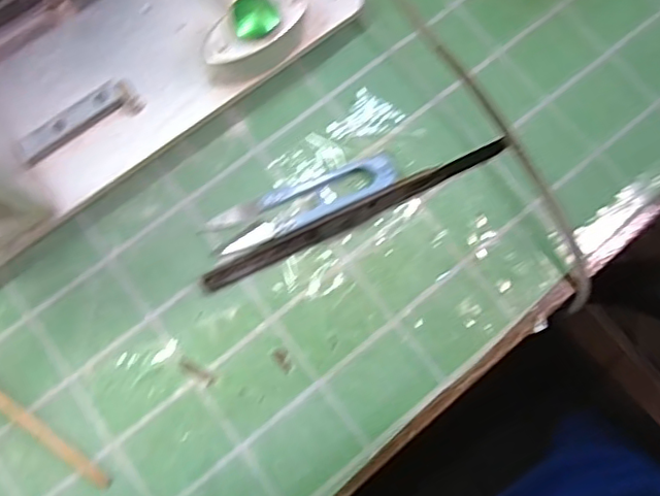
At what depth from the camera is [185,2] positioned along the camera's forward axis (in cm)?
31.4

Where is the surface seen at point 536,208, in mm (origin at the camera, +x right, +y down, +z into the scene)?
(108, -21, 323)

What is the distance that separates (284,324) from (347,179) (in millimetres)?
82

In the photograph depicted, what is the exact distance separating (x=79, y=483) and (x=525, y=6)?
1.140 feet

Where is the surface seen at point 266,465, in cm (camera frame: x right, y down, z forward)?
(-3.0, 10.3, 29.4)

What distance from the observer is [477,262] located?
12.50 inches

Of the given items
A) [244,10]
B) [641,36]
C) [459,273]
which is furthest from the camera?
[641,36]

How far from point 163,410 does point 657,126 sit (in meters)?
0.30

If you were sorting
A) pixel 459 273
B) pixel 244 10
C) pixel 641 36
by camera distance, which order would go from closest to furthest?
pixel 244 10 → pixel 459 273 → pixel 641 36

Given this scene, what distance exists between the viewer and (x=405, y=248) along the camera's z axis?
316mm

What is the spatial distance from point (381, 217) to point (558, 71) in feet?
0.44

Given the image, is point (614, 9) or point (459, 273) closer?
point (459, 273)

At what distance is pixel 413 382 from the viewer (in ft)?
1.00

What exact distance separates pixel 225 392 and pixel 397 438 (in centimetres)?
8.6

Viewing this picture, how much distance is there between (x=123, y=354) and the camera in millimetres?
296

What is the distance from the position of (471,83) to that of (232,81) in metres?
0.13

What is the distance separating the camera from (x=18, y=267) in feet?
1.01

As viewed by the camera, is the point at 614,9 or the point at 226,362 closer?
the point at 226,362

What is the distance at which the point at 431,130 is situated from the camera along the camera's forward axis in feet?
1.09

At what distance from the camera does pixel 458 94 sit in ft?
1.08

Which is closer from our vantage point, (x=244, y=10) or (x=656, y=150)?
(x=244, y=10)

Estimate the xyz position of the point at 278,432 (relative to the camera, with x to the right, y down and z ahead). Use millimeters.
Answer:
(-25, 88, 297)

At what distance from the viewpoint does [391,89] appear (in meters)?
0.34
